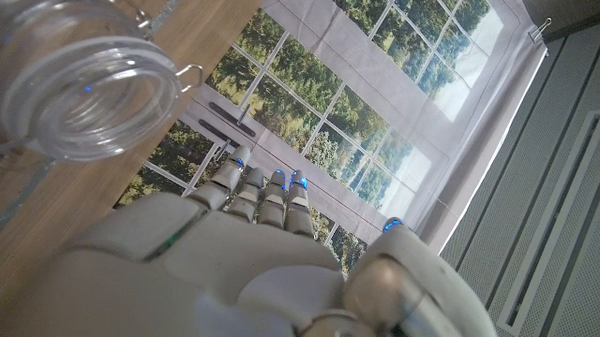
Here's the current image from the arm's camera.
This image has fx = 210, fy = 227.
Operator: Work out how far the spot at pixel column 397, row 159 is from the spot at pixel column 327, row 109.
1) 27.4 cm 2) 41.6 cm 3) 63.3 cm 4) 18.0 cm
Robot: 1
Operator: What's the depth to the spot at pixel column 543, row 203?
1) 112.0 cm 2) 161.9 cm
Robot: 1
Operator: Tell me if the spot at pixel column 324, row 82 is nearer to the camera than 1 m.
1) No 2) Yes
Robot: 2
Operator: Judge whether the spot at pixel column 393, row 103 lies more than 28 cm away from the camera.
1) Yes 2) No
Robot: 1
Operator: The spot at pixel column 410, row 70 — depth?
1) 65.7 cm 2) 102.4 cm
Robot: 1
